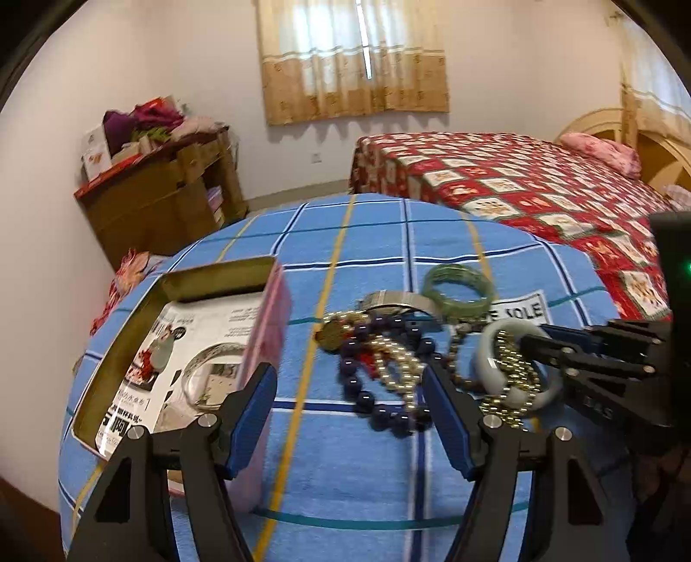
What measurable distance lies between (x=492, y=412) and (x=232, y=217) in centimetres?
203.3

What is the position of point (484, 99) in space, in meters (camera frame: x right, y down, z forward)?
(1.211, -1.776, 1.645)

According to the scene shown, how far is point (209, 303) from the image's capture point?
0.823 feet

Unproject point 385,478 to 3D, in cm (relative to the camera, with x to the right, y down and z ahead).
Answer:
(2.0, 9.8, 12.1)

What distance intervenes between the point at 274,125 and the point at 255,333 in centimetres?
204.8

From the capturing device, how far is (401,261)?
0.263 meters

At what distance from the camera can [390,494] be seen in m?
0.112

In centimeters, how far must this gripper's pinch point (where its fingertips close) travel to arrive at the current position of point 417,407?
5.5

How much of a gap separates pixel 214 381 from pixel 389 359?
0.134 m

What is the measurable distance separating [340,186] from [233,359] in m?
2.184

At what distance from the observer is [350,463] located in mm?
130

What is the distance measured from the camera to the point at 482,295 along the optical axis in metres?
0.215

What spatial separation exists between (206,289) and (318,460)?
202 mm

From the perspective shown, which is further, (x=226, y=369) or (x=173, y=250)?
(x=173, y=250)

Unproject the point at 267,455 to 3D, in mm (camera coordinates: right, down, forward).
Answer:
(-50, 96, 137)

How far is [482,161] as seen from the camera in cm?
61.4

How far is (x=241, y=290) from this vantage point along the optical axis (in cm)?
24.9

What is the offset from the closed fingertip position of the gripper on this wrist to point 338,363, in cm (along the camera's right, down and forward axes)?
(-0.7, 0.9, 4.4)

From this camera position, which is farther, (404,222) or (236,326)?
(404,222)

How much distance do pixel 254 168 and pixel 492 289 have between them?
7.137ft

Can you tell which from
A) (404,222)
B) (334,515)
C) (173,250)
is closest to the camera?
(334,515)

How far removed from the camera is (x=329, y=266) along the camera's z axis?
0.273 metres

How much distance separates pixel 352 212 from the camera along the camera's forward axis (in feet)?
1.165

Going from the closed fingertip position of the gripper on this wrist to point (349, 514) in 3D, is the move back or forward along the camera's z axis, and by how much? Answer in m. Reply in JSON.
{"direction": "back", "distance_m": 0.025}

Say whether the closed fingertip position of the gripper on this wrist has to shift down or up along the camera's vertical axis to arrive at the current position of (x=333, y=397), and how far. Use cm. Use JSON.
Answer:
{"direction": "down", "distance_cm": 3.0}

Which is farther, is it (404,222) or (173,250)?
(173,250)

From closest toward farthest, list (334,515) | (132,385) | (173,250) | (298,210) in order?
(334,515) < (132,385) < (298,210) < (173,250)
